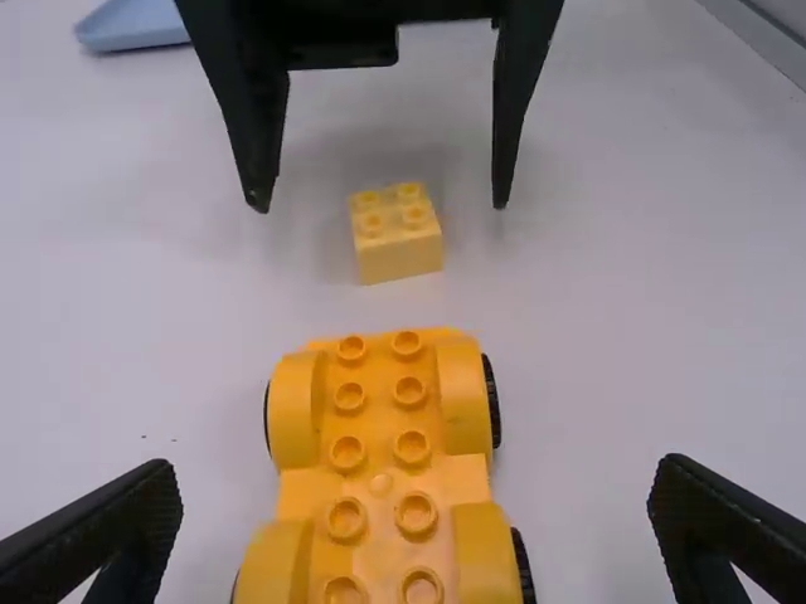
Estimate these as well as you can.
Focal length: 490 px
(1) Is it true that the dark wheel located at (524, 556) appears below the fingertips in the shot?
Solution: Yes.
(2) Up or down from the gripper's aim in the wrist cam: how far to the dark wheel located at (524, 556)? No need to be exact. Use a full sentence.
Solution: In the gripper's frame, the dark wheel located at (524, 556) sits relative to its pointing line, up or down, at 2 centimeters down.
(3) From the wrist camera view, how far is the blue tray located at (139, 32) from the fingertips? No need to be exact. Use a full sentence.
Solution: The gap from the gripper tips to the blue tray is around 44 centimeters.
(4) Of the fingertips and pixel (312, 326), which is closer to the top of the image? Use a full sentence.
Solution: Pixel (312, 326) is closer to the top edge than the fingertips.
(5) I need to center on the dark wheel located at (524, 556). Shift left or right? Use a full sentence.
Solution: The dark wheel located at (524, 556) lies to the gripper's right.
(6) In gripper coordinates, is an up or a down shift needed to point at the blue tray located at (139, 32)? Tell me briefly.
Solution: It's up in the gripper's frame.
